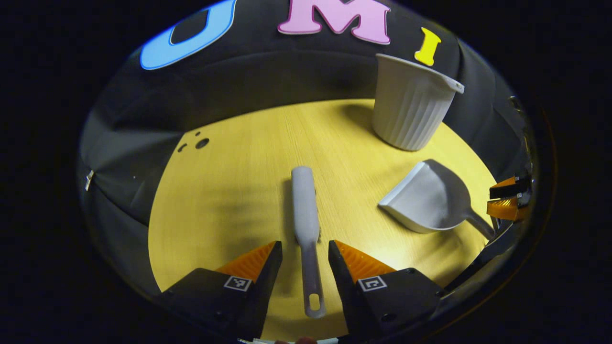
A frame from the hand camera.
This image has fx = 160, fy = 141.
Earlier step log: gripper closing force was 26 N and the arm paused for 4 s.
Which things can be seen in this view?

A bin, a dustpan, a brush with a long handle, gripper fingers and colourful letters on a dark backdrop are visible around a yellow tabletop.

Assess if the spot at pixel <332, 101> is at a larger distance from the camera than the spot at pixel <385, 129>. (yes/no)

yes

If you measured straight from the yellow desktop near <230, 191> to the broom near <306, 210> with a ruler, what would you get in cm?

approximately 18.0 centimetres

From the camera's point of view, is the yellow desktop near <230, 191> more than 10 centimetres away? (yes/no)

yes

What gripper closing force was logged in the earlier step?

The logged gripper closing force was 26 N.

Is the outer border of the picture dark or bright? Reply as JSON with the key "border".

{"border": "dark"}

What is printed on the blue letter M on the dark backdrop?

The letter M is pink, not blue.

